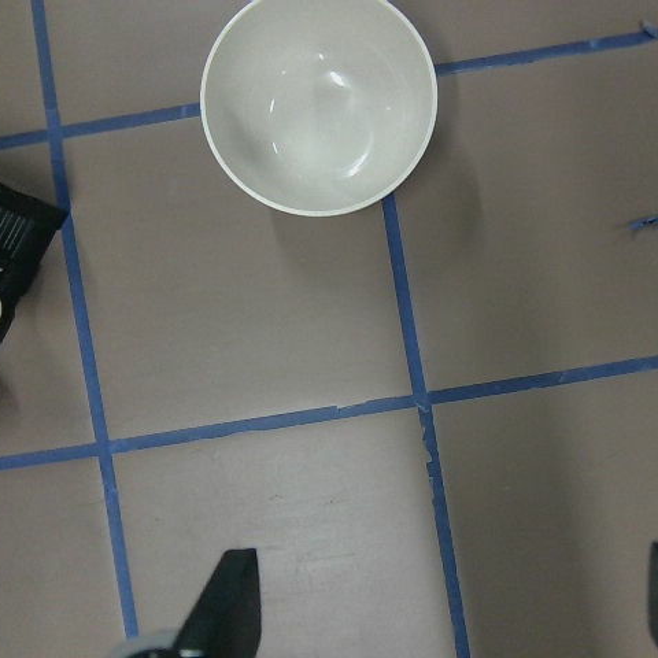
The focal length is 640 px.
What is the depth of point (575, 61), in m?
0.456
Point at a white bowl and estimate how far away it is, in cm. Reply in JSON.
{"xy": [320, 103], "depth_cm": 45.9}
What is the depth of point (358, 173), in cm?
46.5
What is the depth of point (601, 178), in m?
0.460
